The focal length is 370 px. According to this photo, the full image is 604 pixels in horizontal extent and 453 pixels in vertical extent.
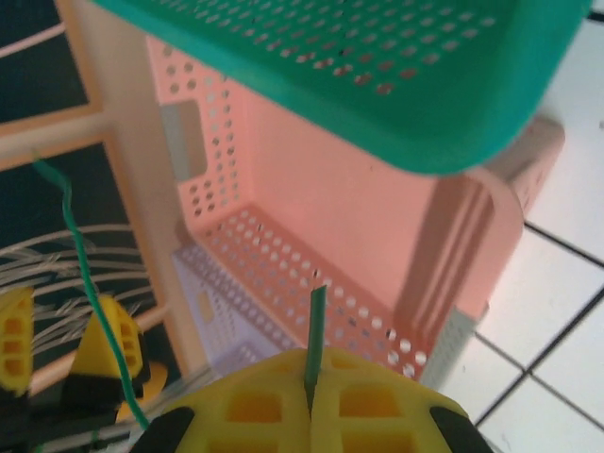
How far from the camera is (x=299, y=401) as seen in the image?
0.215 ft

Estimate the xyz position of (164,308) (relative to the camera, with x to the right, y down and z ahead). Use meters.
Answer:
(-0.234, 0.133, 0.635)

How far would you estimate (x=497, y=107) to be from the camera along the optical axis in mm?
92

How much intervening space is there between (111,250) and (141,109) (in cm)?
19.8

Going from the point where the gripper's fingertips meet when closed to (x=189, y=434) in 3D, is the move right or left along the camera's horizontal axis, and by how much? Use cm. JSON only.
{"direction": "left", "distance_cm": 1.9}

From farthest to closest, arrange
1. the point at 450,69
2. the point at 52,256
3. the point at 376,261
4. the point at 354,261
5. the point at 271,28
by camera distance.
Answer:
1. the point at 52,256
2. the point at 354,261
3. the point at 376,261
4. the point at 271,28
5. the point at 450,69

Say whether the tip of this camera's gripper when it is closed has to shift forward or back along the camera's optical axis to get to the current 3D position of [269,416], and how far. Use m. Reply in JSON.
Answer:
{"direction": "back", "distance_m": 0.021}

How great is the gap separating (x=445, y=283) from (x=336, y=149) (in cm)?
13.0

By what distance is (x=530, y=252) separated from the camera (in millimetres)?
211

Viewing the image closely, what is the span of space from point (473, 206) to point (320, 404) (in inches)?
7.61

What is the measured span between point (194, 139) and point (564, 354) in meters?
0.331

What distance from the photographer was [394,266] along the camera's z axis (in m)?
0.299

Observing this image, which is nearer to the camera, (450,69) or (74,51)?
(450,69)

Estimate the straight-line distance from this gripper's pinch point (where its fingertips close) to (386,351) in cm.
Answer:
22.3

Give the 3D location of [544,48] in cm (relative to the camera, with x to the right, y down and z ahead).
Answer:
(5.3, -3.9, 8.0)

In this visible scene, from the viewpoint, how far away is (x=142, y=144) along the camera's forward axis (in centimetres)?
44.8

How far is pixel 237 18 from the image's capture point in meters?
0.190

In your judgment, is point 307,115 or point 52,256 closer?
point 307,115

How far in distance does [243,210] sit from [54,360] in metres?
0.378

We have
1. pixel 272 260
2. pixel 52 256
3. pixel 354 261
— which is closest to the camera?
pixel 354 261

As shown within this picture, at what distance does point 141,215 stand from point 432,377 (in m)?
0.433

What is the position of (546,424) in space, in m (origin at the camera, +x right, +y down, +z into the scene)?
(0.169, 0.133, 0.254)

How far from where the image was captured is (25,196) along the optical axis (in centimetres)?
39.3

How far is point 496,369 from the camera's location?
26.7 centimetres

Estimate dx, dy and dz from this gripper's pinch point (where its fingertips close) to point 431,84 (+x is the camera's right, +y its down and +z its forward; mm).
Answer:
(44, -86, 39)

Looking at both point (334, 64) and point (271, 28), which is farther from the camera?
point (271, 28)

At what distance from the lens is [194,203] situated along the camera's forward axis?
391 millimetres
